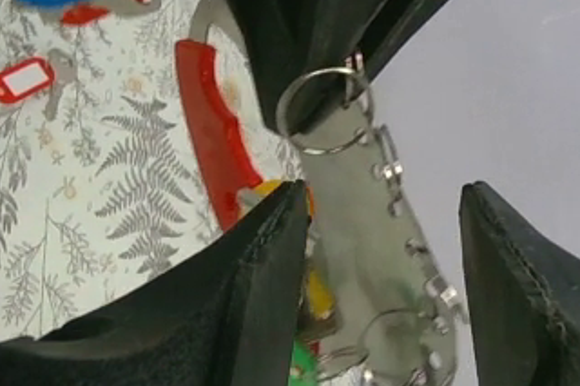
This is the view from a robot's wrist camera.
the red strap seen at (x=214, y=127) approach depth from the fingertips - 62 millimetres
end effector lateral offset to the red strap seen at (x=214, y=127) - Left: 56 millimetres
